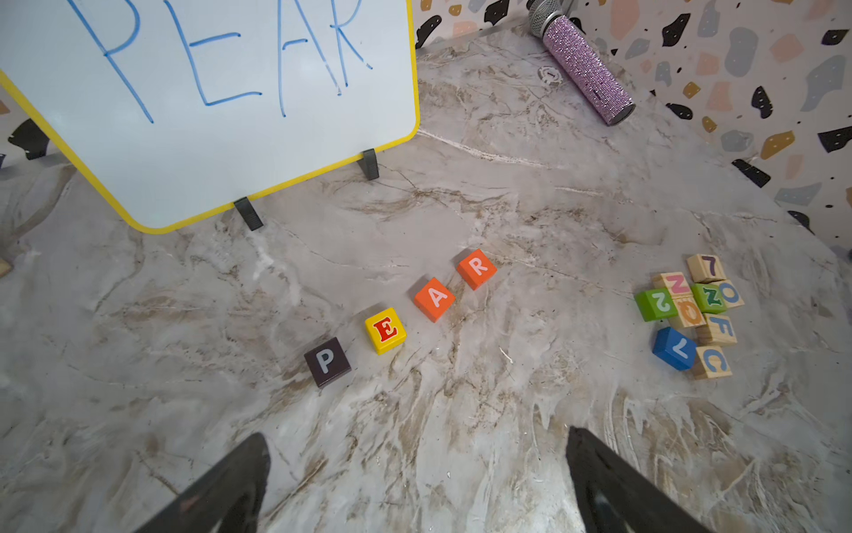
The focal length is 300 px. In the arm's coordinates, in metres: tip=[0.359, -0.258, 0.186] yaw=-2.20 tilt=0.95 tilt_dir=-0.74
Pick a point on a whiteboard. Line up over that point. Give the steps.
Whiteboard: pixel (199, 102)
Where the gripper would land: (390, 443)
Offset right in the picture ~ -0.168 m
Offset up in the picture ~ 0.228 m
Picture right, in the arm's axes = (cos(yaw), sin(yaw)) = (cos(-2.20), sin(-2.20)) = (-0.589, -0.808)
Picture up, in the arm's axes = (-sin(yaw), cos(yaw)) = (0.808, -0.589)
Move = offset right * picture right + offset up * picture up = -0.168 * (-0.589, -0.808) + 0.228 * (0.808, -0.589) = (0.283, 0.001) m
New position = tip + move = (0.359, -0.258) + (0.283, 0.001) = (0.642, -0.257) m
Length of the move = sqrt(0.283**2 + 0.001**2) = 0.283 m
Lined up before the move (within 0.02 m)? 0.283 >= 0.02, so no
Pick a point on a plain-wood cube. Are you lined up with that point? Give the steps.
Plain-wood cube: pixel (711, 367)
Where the gripper would land: (390, 443)
Offset right in the picture ~ 0.319 m
Offset up in the picture ~ 0.061 m
Picture right, in the arm's axes = (cos(yaw), sin(yaw)) = (cos(-2.20), sin(-2.20)) = (-0.589, -0.808)
Picture up, in the arm's axes = (-sin(yaw), cos(yaw)) = (0.808, -0.589)
Move = offset right * picture right + offset up * picture up = 0.319 * (-0.589, -0.808) + 0.061 * (0.808, -0.589) = (-0.139, -0.294) m
New position = tip + move = (0.359, -0.258) + (-0.139, -0.294) = (0.220, -0.552) m
Length of the move = sqrt((-0.139)**2 + (-0.294)**2) = 0.325 m
Lined up (within 0.02 m)? 0.325 >= 0.02, so no
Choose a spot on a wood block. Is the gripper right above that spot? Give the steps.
Wood block: pixel (433, 300)
Where the gripper would land: (390, 443)
Offset right in the picture ~ 0.034 m
Offset up in the picture ~ 0.113 m
Picture right, in the arm's axes = (cos(yaw), sin(yaw)) = (cos(-2.20), sin(-2.20)) = (-0.589, -0.808)
Picture up, in the arm's axes = (-sin(yaw), cos(yaw)) = (0.808, -0.589)
Move = offset right * picture right + offset up * picture up = 0.034 * (-0.589, -0.808) + 0.113 * (0.808, -0.589) = (0.071, -0.094) m
New position = tip + move = (0.359, -0.258) + (0.071, -0.094) = (0.430, -0.352) m
Length of the move = sqrt(0.071**2 + (-0.094)**2) = 0.118 m
Lined up (within 0.02 m)? 0.118 >= 0.02, so no
